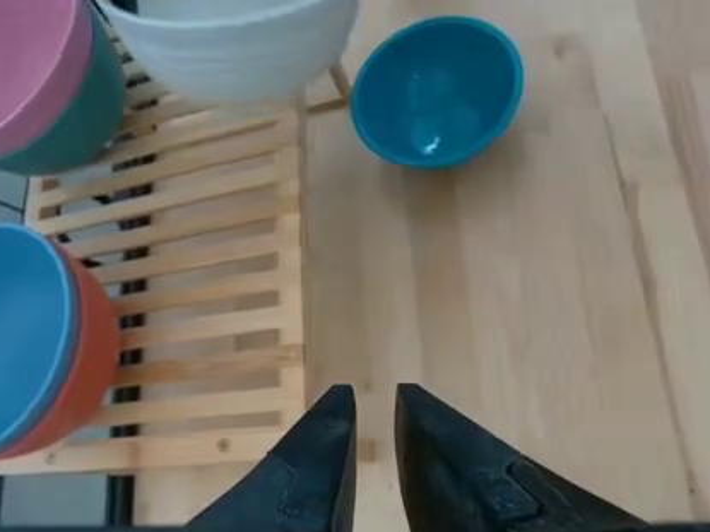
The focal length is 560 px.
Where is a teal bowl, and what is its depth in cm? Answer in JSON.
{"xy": [67, 146], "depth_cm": 40.6}
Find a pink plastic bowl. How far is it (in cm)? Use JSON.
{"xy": [7, 70], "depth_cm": 44.4}
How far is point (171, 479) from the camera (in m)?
0.55
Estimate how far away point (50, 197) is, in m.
0.47
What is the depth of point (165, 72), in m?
0.29
